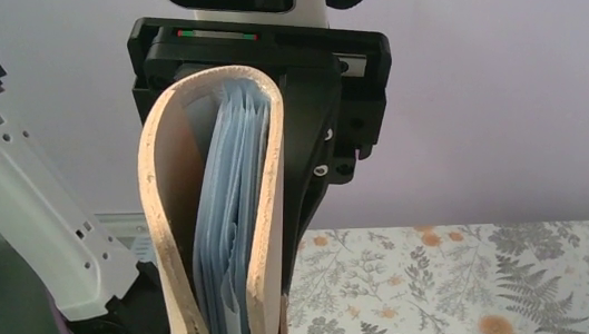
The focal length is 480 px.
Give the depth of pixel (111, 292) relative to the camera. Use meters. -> 0.418 m.
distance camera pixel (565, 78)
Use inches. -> 25.0 in.
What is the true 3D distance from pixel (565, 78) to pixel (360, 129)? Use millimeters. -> 558 mm.
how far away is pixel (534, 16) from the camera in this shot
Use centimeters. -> 59.6 cm.
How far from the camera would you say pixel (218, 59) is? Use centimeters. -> 17.5 cm.
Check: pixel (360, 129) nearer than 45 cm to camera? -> Yes.
